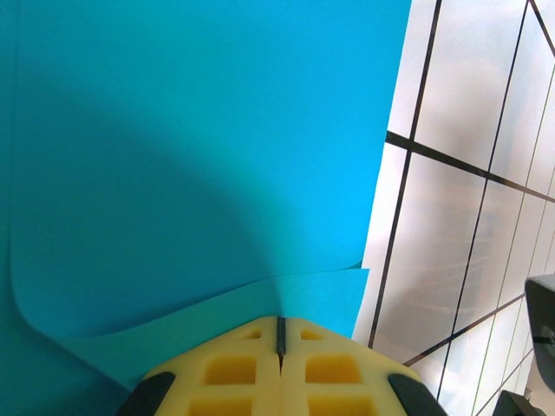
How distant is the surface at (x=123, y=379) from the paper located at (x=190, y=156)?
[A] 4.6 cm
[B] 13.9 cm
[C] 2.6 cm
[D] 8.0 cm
[A]
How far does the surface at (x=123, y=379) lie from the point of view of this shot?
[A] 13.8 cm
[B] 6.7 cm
[B]
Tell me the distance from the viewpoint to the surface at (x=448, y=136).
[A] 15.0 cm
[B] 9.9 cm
[A]
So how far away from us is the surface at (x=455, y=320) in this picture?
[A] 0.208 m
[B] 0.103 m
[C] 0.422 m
[A]
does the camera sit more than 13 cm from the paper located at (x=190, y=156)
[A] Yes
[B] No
[B]
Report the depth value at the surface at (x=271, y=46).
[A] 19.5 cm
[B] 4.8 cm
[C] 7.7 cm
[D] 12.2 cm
[C]
